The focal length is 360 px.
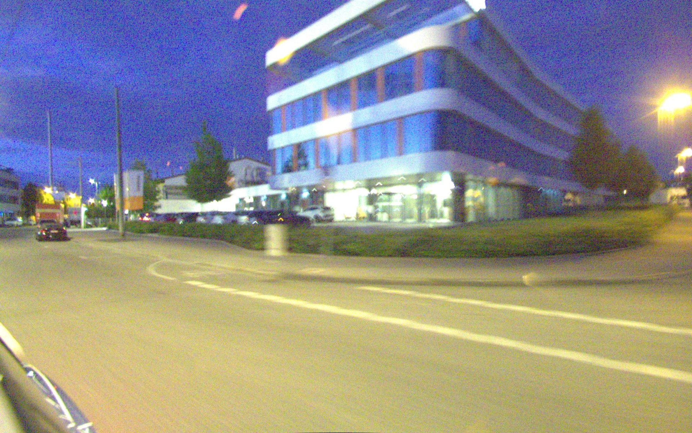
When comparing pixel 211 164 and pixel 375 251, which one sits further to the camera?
pixel 211 164

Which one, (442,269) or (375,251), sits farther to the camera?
(375,251)

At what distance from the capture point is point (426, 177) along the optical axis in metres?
22.6

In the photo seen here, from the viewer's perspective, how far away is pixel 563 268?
8508 mm

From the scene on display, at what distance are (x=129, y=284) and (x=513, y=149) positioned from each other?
102ft

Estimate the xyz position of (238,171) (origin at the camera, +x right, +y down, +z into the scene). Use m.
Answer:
(-21.13, -8.75, 74.24)

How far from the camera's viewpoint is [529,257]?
32.7 ft

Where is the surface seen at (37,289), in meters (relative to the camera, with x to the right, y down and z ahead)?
(-7.29, 1.74, 8.65)

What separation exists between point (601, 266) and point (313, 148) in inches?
875

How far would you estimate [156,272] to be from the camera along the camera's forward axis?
11.5 meters

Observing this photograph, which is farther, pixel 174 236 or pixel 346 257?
pixel 174 236

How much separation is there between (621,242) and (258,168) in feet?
233

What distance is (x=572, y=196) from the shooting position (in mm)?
47324

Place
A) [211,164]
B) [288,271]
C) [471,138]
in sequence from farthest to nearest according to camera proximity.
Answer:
[211,164], [471,138], [288,271]

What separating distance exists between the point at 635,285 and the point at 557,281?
4.73 feet

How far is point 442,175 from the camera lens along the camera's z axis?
21855 mm

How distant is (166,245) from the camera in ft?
73.0

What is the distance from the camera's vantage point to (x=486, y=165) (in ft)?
82.8

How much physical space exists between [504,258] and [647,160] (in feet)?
192

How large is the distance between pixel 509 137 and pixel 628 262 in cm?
2343

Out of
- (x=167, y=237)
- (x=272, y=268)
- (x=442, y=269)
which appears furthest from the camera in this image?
(x=167, y=237)

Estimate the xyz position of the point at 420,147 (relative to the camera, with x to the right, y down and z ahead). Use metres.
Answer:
(4.84, -3.99, 21.74)

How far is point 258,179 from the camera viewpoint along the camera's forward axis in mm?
76215
